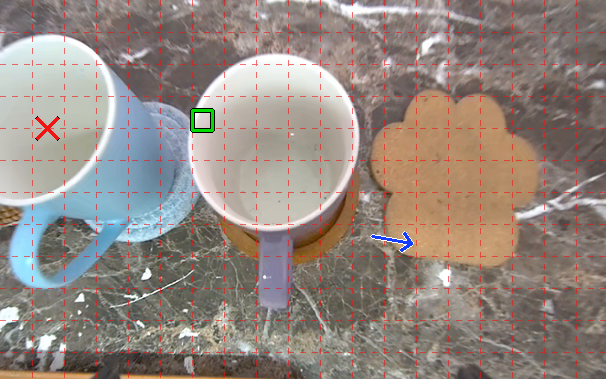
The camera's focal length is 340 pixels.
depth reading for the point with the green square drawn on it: 7.1 inches
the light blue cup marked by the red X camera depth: 8.2 inches
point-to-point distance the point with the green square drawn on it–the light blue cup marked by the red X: 4.3 inches
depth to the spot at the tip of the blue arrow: 9.7 inches
